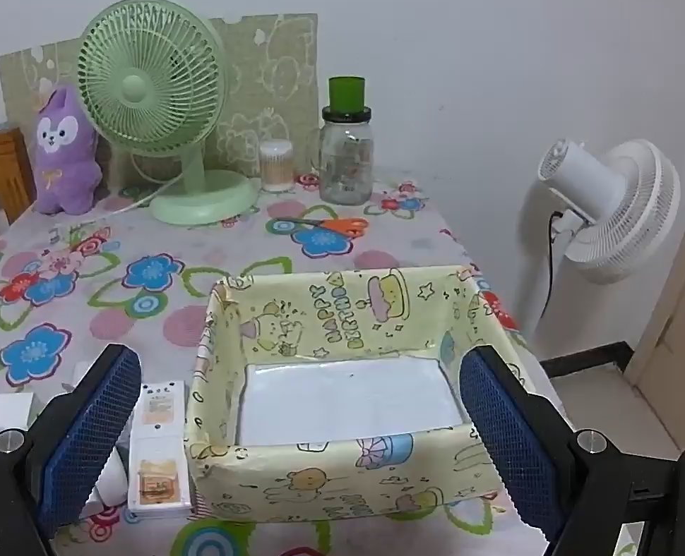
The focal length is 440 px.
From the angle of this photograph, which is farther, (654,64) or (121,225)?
(654,64)

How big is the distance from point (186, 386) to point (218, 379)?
10.7 cm

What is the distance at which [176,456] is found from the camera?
273 millimetres

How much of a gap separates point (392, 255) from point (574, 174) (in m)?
0.386

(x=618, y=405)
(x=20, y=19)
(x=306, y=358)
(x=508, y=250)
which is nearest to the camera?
(x=306, y=358)

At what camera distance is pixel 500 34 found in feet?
2.197

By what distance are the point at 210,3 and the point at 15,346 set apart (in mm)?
580

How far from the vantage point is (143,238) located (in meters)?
0.562

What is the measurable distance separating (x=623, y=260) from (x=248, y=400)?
641 millimetres

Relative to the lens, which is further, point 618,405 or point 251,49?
point 618,405

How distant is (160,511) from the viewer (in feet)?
0.795

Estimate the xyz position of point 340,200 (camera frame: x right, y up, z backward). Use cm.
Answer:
(-0.2, 11.6, -64.9)

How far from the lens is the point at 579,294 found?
110.9cm

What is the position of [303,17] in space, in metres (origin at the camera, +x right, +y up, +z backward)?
(-0.056, 0.420, -0.614)

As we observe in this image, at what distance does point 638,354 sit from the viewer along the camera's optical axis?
46.96 inches

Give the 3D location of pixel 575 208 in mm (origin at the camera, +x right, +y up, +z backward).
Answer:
(432, 116, -712)

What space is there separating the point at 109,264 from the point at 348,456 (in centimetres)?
43.6

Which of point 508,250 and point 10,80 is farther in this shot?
point 508,250

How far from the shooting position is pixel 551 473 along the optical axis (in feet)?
0.237

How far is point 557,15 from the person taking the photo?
65.7 cm

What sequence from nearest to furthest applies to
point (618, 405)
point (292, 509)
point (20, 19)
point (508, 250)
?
point (292, 509) → point (20, 19) → point (508, 250) → point (618, 405)

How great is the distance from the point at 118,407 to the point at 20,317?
17.30 inches

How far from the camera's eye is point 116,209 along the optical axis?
0.634m
